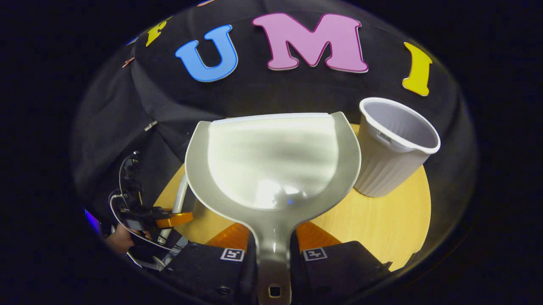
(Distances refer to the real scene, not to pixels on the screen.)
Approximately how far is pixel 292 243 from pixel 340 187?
0.081 m

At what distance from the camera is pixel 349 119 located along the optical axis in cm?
52.5

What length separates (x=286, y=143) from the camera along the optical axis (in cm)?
17.2

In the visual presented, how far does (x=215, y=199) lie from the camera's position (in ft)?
0.432

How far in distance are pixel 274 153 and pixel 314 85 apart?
0.435 m

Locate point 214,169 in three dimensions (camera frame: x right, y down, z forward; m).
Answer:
(-0.078, 0.020, 0.170)

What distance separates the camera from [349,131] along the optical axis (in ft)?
0.482

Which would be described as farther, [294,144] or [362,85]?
[362,85]

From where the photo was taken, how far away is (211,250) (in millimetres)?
60

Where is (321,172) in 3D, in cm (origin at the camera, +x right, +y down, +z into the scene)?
(6.0, 2.3, 15.8)

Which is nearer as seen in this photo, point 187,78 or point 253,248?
point 253,248

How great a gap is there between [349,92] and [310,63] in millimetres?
203

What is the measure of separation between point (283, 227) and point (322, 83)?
0.534 meters

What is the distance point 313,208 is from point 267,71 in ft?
1.720

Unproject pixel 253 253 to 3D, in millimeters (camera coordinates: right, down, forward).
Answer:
(-13, 77, 69)

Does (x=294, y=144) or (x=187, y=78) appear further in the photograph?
(x=187, y=78)

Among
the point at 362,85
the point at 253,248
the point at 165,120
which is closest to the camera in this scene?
the point at 253,248

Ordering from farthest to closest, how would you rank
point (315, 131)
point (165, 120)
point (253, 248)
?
point (165, 120), point (315, 131), point (253, 248)

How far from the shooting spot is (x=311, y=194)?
14.9 centimetres

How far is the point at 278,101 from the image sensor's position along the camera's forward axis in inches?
20.89

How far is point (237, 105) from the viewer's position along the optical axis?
1.925ft

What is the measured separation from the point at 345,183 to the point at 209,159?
17.2 cm

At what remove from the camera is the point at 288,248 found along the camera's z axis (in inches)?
3.15
